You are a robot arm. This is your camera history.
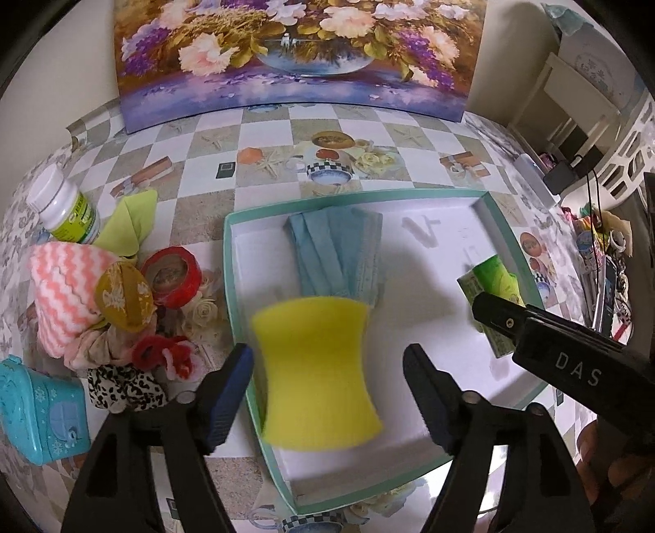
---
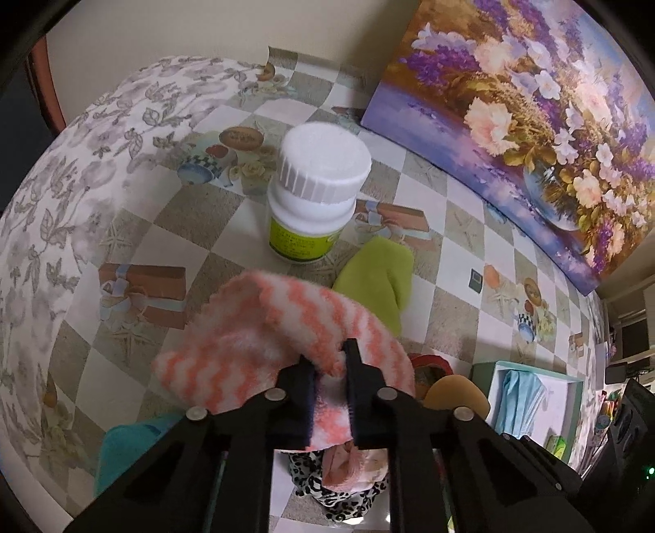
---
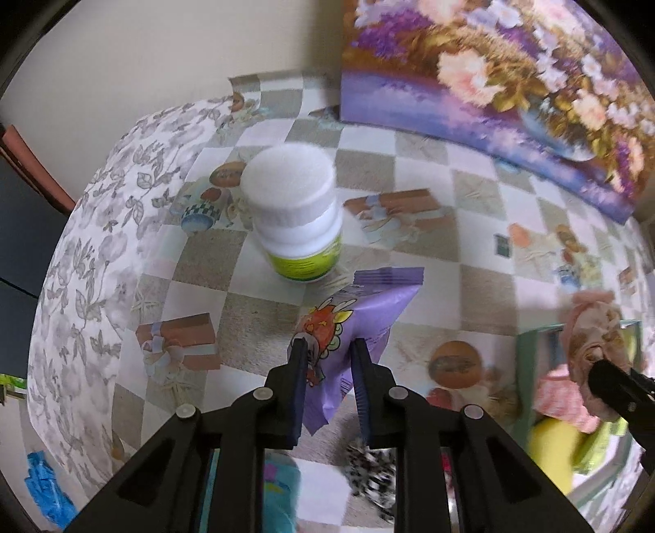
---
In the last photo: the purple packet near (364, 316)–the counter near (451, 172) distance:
0.224 metres.
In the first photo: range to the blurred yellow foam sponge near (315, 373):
0.143 metres.
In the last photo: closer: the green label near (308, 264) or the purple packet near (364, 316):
The purple packet.
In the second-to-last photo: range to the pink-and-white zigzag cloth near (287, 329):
0.107 metres.
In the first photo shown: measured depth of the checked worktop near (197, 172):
0.238 metres.
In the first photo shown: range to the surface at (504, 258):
0.241 metres.
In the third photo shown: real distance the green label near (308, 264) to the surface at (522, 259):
0.220 metres.
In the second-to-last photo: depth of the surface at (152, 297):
0.166 metres.
